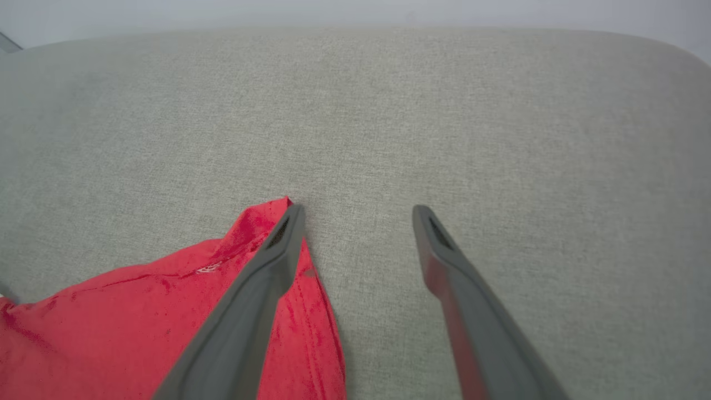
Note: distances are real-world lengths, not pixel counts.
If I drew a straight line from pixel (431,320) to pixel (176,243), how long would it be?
196 millimeters
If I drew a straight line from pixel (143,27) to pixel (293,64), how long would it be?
507 millimeters
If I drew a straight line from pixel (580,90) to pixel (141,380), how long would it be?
412 millimeters
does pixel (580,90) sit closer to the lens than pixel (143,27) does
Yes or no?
yes
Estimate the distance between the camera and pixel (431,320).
169 millimeters
